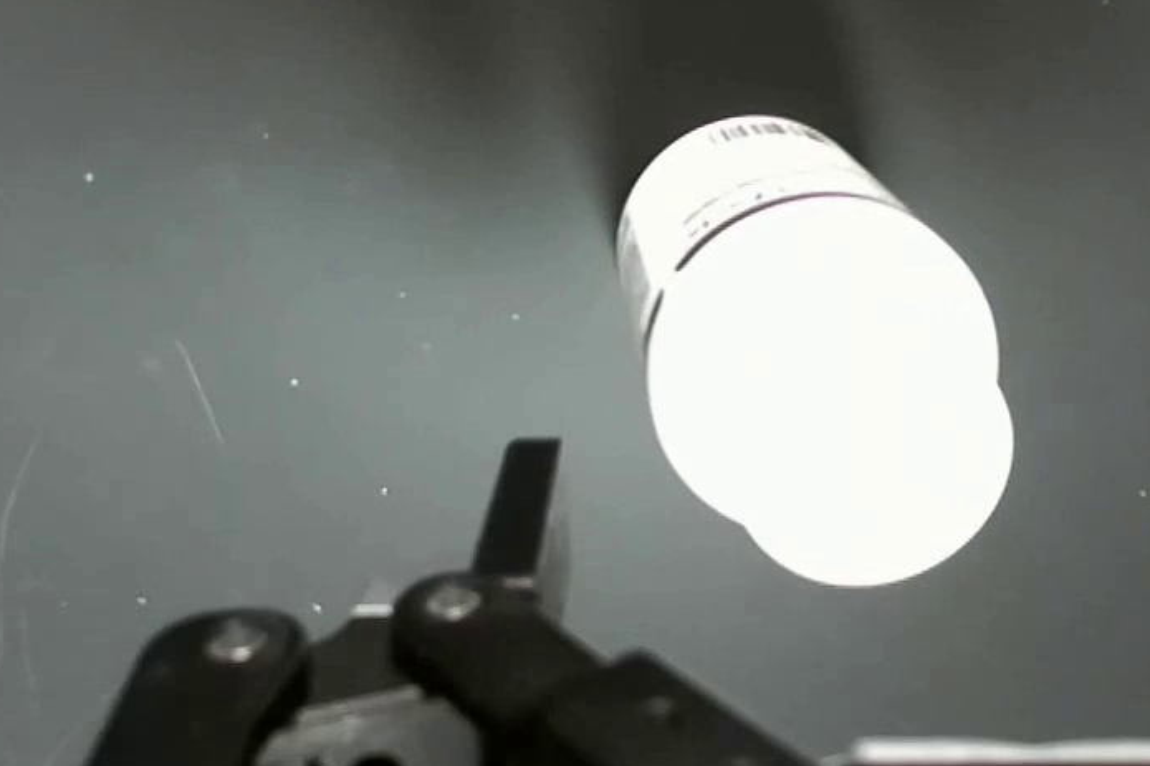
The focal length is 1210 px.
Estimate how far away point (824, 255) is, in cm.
18.3
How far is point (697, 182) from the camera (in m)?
0.224
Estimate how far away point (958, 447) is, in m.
0.179
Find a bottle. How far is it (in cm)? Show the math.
Position in the image: (808, 306)
Endpoints: (648, 386), (990, 309)
Size in pixels = √((990 − 648)² + (386 − 309)²) = 351 px
Physical size ≈ 5.3 cm
Distance = focal length × physical size ÷ size in pixels = 1210 × 5.3 ÷ 351 = 18.3 cm
